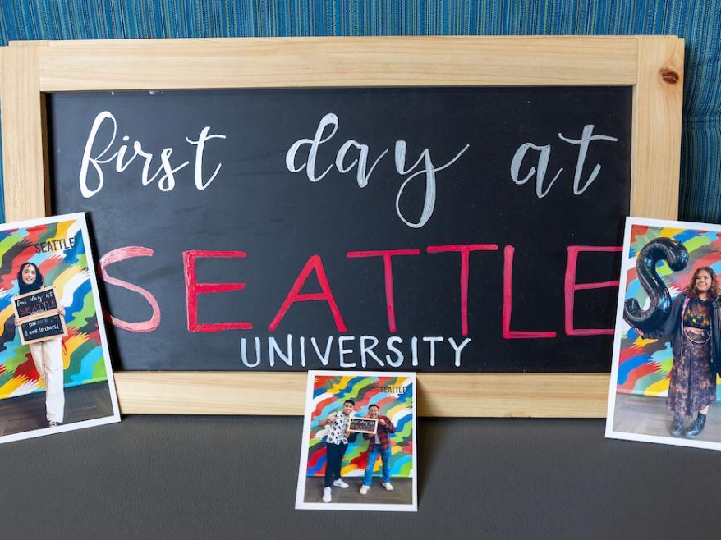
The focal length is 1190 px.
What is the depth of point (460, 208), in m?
0.842
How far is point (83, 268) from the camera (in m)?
0.860
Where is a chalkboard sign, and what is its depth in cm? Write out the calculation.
Location: (353, 204)
Opposite edges: (10, 190), (673, 213)
Span in pixels = sqrt((673 - 10)^2 + (213 - 190)^2) = 663 px
Actual span: about 47.3 cm
Depth = focal length * actual span / span in pixels = 1190 * 47.3 / 663 = 84.9 cm
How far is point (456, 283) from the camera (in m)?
0.851
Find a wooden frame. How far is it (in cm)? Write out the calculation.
Location: (352, 69)
Opposite edges: (4, 152), (677, 176)
Span in pixels = sqrt((677 - 4)^2 + (176 - 152)^2) = 673 px
Actual span: about 47.2 cm
Depth = focal length * actual span / span in pixels = 1190 * 47.2 / 673 = 83.5 cm
